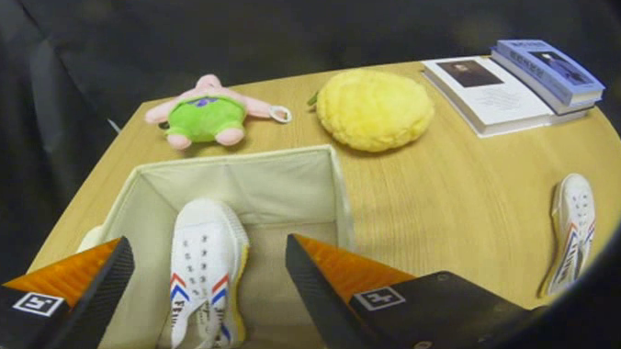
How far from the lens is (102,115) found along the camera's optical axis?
88.8 cm

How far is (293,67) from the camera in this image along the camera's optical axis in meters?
0.783

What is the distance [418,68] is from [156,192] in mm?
639

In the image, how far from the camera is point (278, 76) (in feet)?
2.637

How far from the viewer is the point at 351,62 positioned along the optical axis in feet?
2.553

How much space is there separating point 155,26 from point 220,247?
73.9cm

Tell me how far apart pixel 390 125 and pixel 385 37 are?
48.1cm

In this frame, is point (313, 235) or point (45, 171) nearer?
point (313, 235)

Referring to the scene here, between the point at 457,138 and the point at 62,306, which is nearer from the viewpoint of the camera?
the point at 62,306

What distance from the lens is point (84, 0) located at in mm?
528

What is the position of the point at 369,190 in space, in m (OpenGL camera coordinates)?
(0.080, -0.025, -0.400)

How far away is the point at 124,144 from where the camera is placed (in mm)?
543

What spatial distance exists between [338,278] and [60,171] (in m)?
1.113

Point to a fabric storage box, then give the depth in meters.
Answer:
(245,174), 0.281 meters

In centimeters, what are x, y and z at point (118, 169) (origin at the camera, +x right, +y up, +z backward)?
(-35.6, 0.3, -48.2)

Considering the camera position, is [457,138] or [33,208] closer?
[457,138]

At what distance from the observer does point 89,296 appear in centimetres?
7.7

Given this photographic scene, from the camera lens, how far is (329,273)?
0.385ft

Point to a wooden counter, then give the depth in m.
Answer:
(438,201), 0.371 m
